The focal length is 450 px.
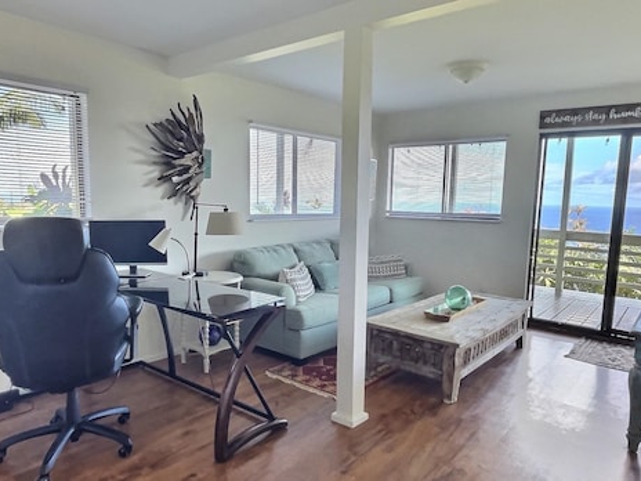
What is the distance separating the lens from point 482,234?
16.9 ft

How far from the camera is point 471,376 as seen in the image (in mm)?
3442

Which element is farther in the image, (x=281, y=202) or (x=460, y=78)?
(x=281, y=202)

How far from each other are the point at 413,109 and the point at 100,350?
4523mm

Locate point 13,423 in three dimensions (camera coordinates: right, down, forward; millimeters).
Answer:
(-1762, 1049, 2615)

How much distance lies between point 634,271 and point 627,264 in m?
0.09

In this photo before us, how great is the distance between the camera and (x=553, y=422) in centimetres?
274

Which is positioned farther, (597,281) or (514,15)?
(597,281)

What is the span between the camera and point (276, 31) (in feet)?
9.01

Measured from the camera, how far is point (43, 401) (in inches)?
114

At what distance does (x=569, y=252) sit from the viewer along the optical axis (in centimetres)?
471

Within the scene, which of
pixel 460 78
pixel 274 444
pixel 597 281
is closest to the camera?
pixel 274 444

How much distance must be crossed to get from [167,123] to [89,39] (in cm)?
74

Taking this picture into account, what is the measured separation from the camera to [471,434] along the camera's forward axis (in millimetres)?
2583

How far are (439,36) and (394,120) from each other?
2.86 m

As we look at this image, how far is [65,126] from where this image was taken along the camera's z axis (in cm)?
302

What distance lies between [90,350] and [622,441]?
2856 millimetres

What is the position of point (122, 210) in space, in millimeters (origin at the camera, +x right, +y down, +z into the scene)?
(-1448, -217, 3325)

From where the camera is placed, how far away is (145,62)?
3363mm

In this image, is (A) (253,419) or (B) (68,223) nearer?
(B) (68,223)

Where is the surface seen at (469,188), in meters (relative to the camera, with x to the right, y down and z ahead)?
(1.72, -0.60, 5.26)

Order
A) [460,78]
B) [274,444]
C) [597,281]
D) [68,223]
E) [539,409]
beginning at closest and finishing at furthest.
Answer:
[68,223] < [274,444] < [539,409] < [460,78] < [597,281]

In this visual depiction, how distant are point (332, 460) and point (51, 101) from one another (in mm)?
2767
